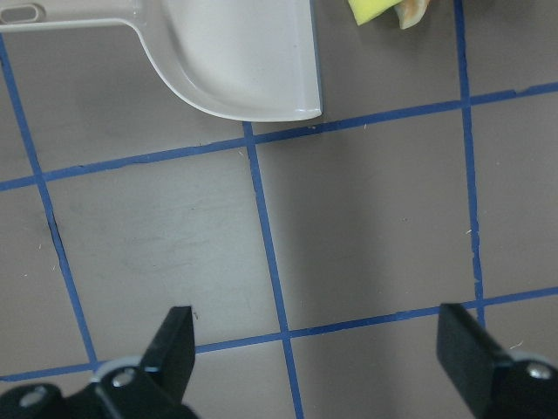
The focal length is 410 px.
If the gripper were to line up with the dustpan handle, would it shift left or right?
left
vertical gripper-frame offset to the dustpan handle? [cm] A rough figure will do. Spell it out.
up by sixteen centimetres
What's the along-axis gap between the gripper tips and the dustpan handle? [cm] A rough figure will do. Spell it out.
twenty-one centimetres
